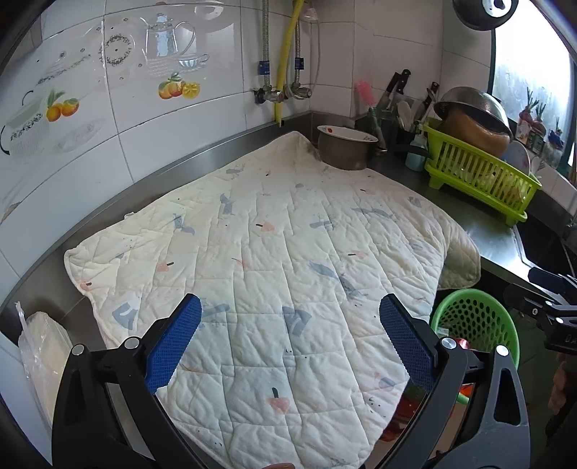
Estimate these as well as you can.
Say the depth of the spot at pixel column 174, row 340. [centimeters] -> 7.9 cm
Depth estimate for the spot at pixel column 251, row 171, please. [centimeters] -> 56.9 cm
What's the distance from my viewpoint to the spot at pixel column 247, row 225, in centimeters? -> 42.7 cm
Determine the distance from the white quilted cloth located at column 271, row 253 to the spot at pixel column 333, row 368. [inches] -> 8.3 in
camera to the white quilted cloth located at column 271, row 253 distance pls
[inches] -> 14.7 in
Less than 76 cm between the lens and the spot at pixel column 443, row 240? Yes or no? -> yes
